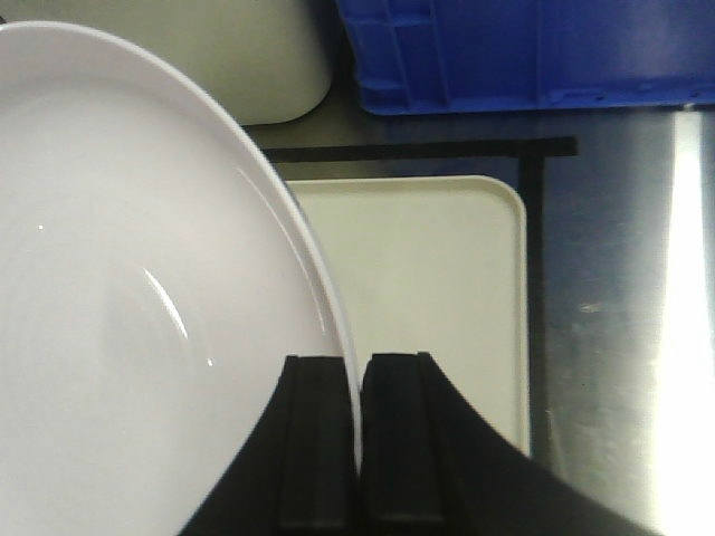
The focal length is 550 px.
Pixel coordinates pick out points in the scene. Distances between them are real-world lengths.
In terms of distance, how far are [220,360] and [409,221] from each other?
0.779 ft

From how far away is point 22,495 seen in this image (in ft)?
0.561

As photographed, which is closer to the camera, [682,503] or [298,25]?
[682,503]

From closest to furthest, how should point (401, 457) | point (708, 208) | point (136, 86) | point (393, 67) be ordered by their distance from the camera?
point (401, 457) < point (136, 86) < point (708, 208) < point (393, 67)

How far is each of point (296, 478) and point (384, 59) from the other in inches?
14.50

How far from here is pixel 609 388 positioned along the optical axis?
295 millimetres

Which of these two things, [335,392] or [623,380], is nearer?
[335,392]

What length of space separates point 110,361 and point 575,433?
229 mm

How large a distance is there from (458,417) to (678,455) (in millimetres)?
242

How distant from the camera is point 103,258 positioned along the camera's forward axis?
171 mm

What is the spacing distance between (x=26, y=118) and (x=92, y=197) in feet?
0.096

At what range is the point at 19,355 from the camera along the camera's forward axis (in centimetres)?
17.9

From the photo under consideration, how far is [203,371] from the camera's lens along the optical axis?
0.166m

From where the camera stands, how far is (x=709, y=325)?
299mm

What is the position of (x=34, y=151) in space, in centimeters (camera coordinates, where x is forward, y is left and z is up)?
(16.9, 9.7, 3.0)

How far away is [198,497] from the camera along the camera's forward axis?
0.162 meters

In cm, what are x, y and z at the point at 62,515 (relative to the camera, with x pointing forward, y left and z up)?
(17.2, 9.0, -8.2)

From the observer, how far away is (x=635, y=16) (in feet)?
1.109

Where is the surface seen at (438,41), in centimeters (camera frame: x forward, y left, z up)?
(37.7, -5.7, 14.1)

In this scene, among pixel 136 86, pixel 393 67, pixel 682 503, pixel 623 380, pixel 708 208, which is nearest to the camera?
pixel 136 86

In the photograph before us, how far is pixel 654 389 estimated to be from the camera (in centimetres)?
28.9

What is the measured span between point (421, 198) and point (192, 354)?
0.825 ft

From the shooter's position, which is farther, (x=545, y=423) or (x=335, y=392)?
(x=545, y=423)
